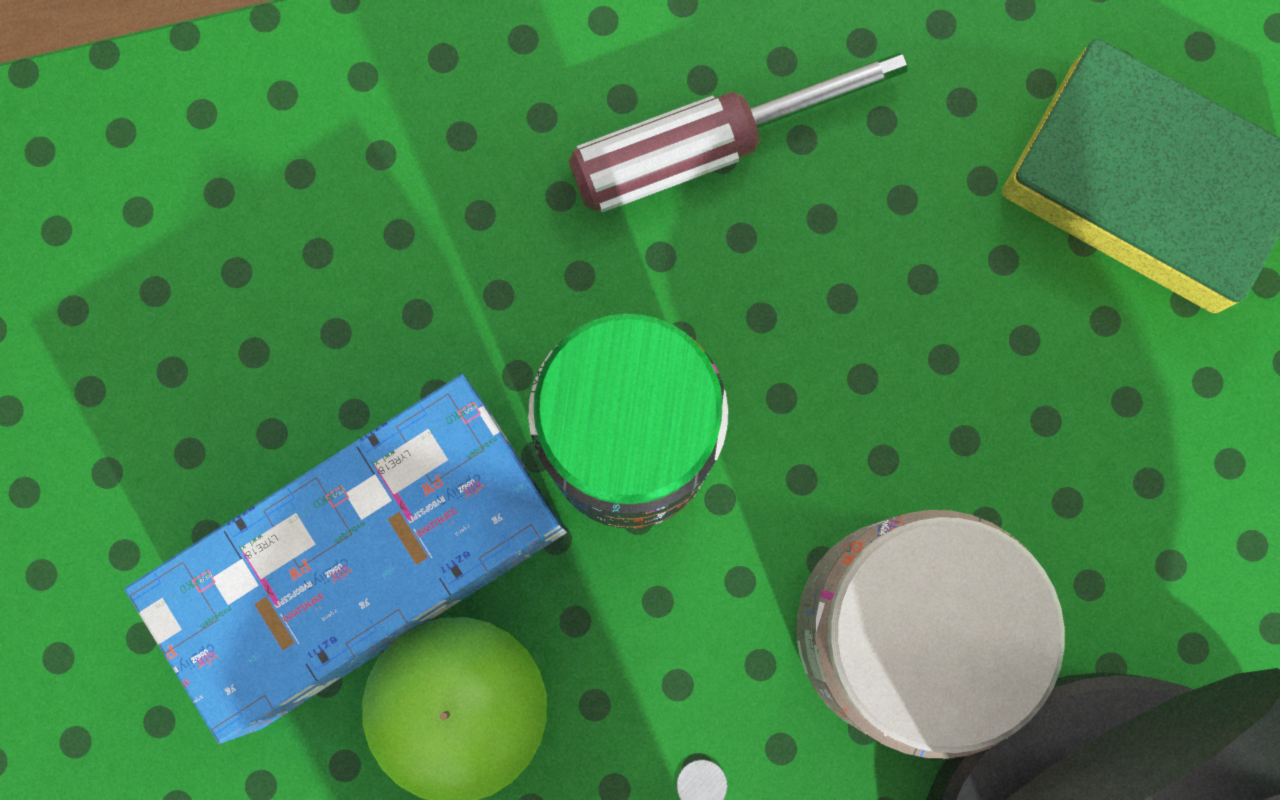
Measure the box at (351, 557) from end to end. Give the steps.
Physical size ~ 13.4 cm
Edge pixels: (174, 670), (516, 453)
Size in pixels = sqrt((516 - 174)**2 + (670 - 453)**2) = 405 px
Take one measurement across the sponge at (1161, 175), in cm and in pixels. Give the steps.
Physical size ~ 6.6 cm
Edge pixels: (1115, 258), (1205, 97)
Size in pixels = sqrt((1205 - 1115)**2 + (258 - 97)**2) = 184 px
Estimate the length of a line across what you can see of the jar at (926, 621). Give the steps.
Physical size ~ 8.0 cm
Edge pixels: (892, 518), (970, 753)
Size in pixels = sqrt((970 - 892)**2 + (753 - 518)**2) = 248 px
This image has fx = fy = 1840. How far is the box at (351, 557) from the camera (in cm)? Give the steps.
Distance from the camera = focal length * physical size / size in pixels = 1840 * 13.4 / 405 = 60.9 cm
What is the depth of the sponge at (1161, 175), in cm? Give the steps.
Distance from the camera = focal length * physical size / size in pixels = 1840 * 6.6 / 184 = 66.0 cm
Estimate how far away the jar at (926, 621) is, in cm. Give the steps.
Distance from the camera = focal length * physical size / size in pixels = 1840 * 8.0 / 248 = 59.4 cm
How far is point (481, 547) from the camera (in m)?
0.615
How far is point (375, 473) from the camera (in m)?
0.618
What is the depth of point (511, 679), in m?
0.632
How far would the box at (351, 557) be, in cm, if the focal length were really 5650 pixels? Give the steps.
Distance from the camera = focal length * physical size / size in pixels = 5650 * 13.4 / 405 = 186.9 cm
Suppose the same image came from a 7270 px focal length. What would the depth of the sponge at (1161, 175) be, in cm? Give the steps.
Distance from the camera = focal length * physical size / size in pixels = 7270 * 6.6 / 184 = 260.8 cm
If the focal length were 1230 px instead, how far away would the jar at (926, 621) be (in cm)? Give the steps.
Distance from the camera = focal length * physical size / size in pixels = 1230 * 8.0 / 248 = 39.7 cm
